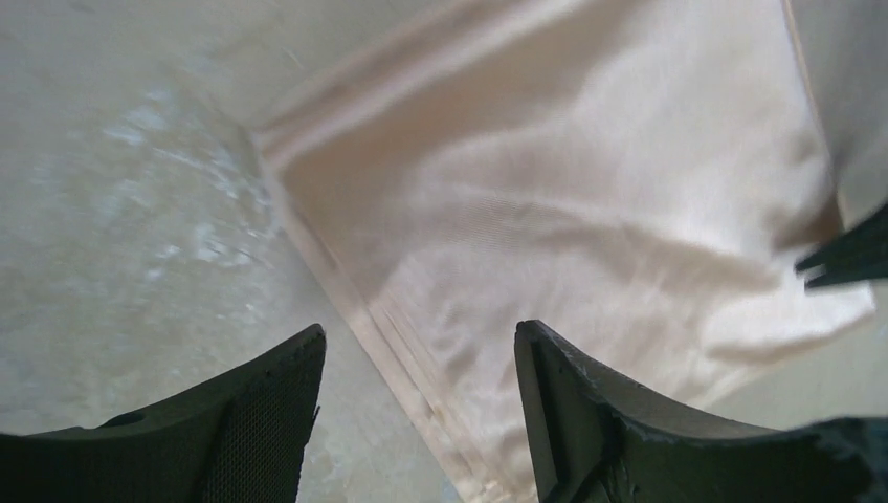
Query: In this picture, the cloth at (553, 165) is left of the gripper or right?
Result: Confirmed: right.
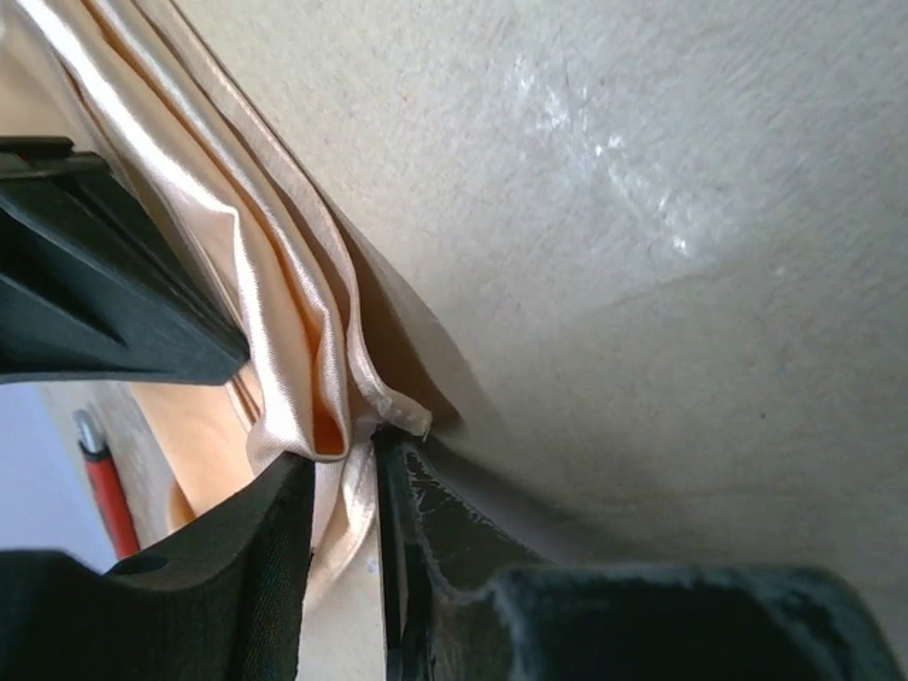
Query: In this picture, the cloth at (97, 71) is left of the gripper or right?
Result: Confirmed: left.
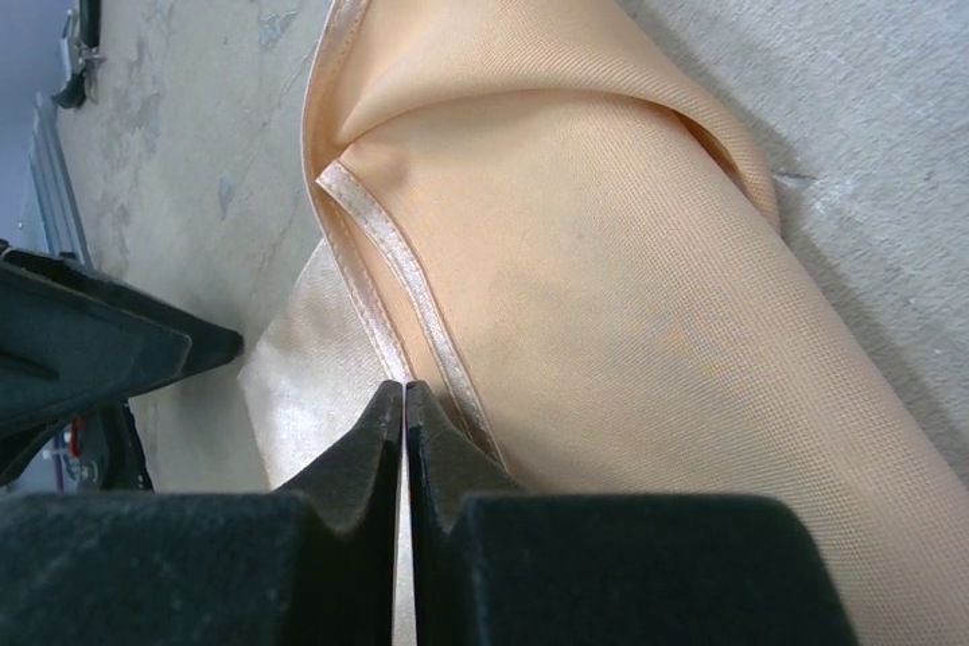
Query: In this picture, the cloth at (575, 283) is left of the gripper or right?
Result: Confirmed: right.
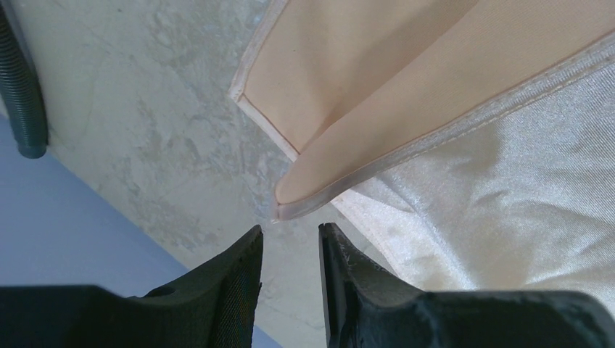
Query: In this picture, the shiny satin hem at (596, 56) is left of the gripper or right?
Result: Confirmed: right.
